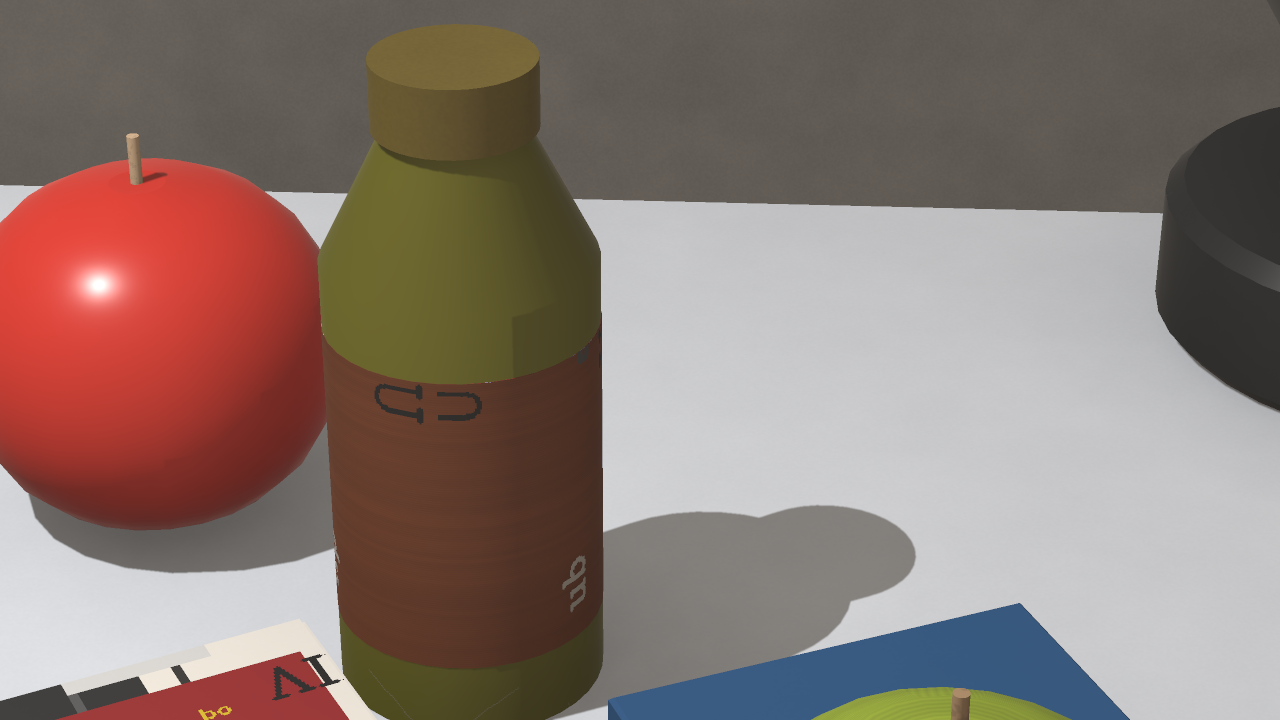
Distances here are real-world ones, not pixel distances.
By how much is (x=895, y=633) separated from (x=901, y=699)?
99 mm

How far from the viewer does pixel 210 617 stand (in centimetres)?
55.1

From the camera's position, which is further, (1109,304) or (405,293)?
(1109,304)

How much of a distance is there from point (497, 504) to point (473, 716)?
46mm

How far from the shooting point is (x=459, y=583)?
1.641ft

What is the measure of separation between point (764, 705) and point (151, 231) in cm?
15.7

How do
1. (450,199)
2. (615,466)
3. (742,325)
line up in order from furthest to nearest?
(742,325) → (615,466) → (450,199)

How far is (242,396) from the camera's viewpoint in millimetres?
544

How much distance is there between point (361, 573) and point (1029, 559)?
0.475 feet

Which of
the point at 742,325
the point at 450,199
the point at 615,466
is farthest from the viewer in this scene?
the point at 742,325

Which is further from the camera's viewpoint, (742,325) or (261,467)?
(742,325)

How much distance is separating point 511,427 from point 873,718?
4.39 inches

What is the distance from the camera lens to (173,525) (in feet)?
1.850

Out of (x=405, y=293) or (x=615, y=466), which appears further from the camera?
(x=615, y=466)

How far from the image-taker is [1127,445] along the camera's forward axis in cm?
61.1

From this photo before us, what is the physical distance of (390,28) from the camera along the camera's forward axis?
0.832m

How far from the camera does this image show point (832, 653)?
1.633ft

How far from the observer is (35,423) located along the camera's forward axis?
543mm

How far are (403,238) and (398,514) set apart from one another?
53 mm

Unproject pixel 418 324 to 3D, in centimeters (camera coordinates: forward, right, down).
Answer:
(47.6, -3.8, -0.6)

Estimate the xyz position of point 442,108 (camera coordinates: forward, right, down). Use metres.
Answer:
(0.467, -0.033, -0.042)

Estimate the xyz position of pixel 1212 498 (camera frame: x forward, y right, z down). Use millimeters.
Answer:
(591, 122, 30)

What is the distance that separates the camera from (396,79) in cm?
47.0
